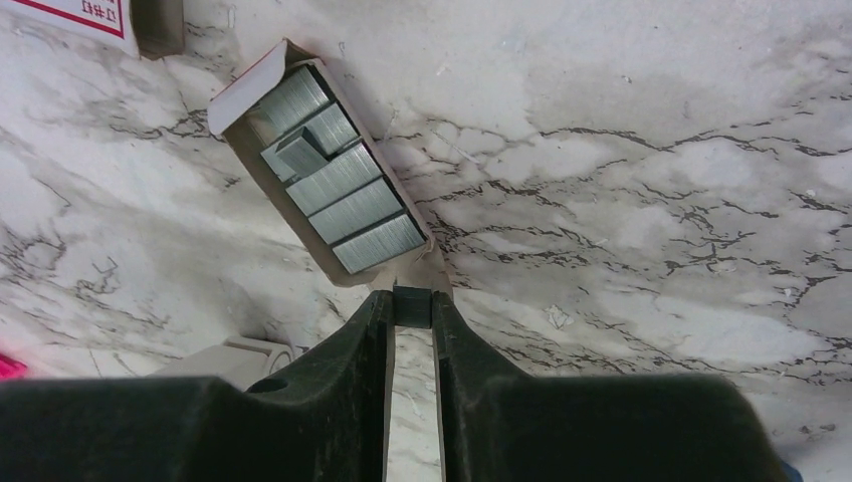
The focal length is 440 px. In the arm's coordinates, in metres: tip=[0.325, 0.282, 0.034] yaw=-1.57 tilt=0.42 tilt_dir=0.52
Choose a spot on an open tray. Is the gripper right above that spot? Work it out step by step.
Open tray: at (395, 268)
Spot straight below the gripper: (413, 298)
Error right in the image ≈ -0.010 m
Error up in the image ≈ 0.004 m
Image right, in the arm's axes = (cos(yaw), sin(yaw)) = (cos(-1.57), sin(-1.57)) = (0.001, -1.000)
Image up, in the arm's axes = (-sin(yaw), cos(yaw)) = (1.000, 0.001)
Move = error right × image right + error up × image up = -0.010 × (0.001, -1.000) + 0.004 × (1.000, 0.001) = (0.004, 0.010) m
Goal = tip + move = (0.325, 0.282) + (0.004, 0.010) = (0.329, 0.292) m
Distance to move = √(0.004² + 0.010²) = 0.011 m
Lined up (within 0.02 m)? 0.011 < 0.02, so yes
